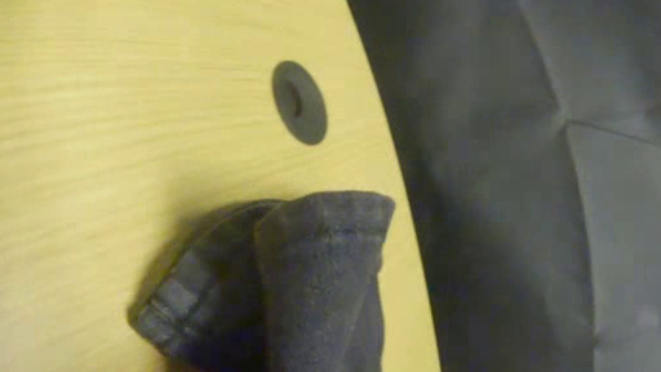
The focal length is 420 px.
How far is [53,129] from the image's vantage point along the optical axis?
134mm

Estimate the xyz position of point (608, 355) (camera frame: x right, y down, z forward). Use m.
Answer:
(0.457, 0.288, 0.497)

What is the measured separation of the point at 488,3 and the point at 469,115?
0.22 m

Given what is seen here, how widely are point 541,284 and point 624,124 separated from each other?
30.1 centimetres

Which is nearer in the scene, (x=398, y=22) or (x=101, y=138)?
(x=101, y=138)

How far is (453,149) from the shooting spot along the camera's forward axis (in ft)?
2.05

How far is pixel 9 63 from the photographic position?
0.12 metres

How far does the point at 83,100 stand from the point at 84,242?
6.8 cm

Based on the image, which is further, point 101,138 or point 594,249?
point 594,249

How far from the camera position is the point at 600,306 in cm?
51.1

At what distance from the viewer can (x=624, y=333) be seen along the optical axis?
0.49 meters

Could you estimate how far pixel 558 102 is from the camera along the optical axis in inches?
21.21

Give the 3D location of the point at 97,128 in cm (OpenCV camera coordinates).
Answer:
(-9.6, -2.9, 15.2)

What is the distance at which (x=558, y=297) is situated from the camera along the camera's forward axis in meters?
0.55

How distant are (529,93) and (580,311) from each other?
0.38m

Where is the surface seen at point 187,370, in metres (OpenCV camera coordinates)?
(-0.063, 0.093, 0.160)

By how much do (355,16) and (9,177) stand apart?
70.1 centimetres

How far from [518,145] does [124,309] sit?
57.8 centimetres

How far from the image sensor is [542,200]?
557 mm

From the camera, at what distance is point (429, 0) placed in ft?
2.05
